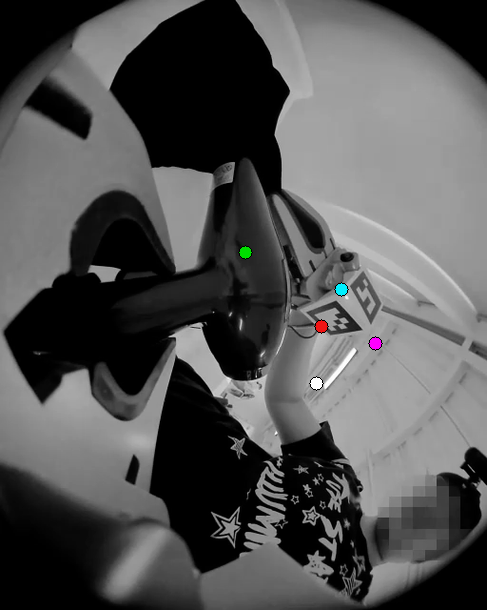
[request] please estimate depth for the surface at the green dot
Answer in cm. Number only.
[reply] 10.4
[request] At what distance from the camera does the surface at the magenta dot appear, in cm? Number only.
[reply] 203.5
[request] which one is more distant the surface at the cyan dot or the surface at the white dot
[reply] surface at the white dot
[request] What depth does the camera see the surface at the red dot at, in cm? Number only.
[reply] 17.8
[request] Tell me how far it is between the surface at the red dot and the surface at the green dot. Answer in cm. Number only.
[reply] 14.2
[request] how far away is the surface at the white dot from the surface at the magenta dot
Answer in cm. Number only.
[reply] 200.8
